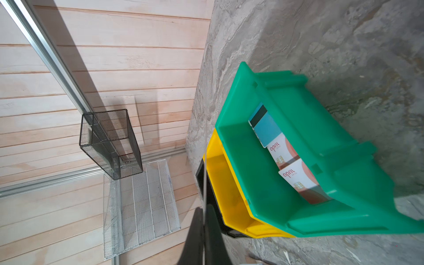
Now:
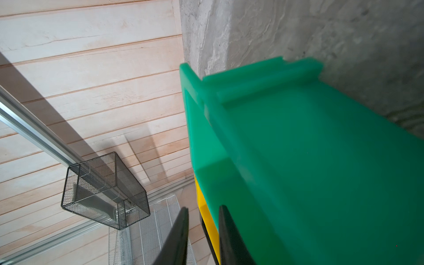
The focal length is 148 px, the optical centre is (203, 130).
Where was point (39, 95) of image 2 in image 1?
[71, 42]
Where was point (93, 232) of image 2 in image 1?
[83, 181]
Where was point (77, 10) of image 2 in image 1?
out of view
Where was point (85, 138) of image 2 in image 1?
[100, 91]
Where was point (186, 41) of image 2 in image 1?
[213, 29]
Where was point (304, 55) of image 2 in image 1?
[300, 71]
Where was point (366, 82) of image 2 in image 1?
[322, 91]
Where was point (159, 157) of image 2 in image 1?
[158, 123]
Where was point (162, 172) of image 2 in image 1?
[157, 138]
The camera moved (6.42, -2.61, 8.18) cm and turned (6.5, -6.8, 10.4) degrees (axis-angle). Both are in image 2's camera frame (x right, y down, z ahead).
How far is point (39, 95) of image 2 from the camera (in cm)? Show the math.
In image 1: (71, 42)
Lens distortion: small, but non-square pixels can throw off triangulation
Depth by eye ≈ 32.6 cm
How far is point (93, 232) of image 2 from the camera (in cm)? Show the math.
In image 1: (83, 181)
Lens distortion: small, but non-square pixels can throw off triangulation
Depth by eye ≈ 70.5 cm
